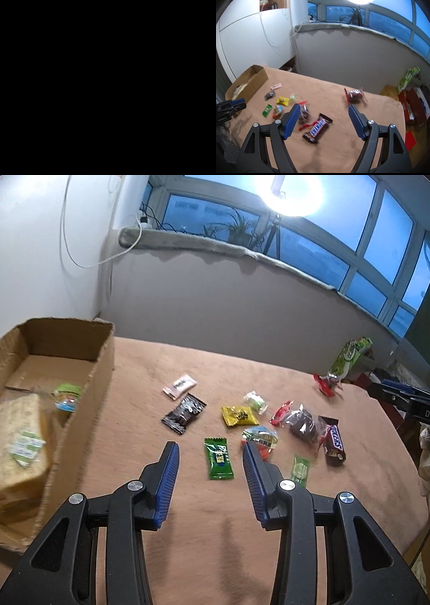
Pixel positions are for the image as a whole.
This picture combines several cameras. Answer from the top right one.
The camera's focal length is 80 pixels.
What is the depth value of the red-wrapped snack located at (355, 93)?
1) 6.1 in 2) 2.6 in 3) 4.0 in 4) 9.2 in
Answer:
4
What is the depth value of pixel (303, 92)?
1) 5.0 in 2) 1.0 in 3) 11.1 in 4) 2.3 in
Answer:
3
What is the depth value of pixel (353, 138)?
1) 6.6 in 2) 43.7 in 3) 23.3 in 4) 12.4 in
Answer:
1
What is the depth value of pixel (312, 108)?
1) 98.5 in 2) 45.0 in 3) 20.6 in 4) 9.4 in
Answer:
4
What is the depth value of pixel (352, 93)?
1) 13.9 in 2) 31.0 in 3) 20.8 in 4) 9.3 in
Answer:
4
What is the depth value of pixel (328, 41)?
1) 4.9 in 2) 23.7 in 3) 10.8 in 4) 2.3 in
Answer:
2
